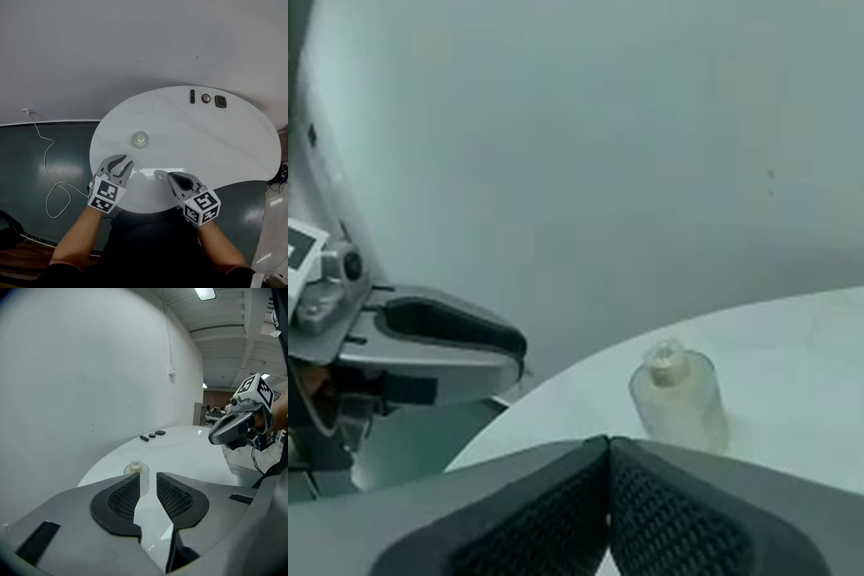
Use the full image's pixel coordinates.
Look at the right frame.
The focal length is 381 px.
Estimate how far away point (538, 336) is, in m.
1.125
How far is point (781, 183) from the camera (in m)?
0.493
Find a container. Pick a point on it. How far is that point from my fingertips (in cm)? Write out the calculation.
Where the fingertips would meet: at (592, 440), depth: about 10.7 cm
Container: at (677, 397), depth: about 27.1 cm
Ahead = object depth - fingertip depth = 27.1 - 10.7 = 16.4 cm
Right of the fingertips: about 5.2 cm
Down from the fingertips: about 4.7 cm
Total distance = sqrt(ahead^2 + right^2 + down^2) = sqrt(16.4^2 + 5.2^2 + 4.7^2) = 17.8 cm
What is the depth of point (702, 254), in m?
0.626
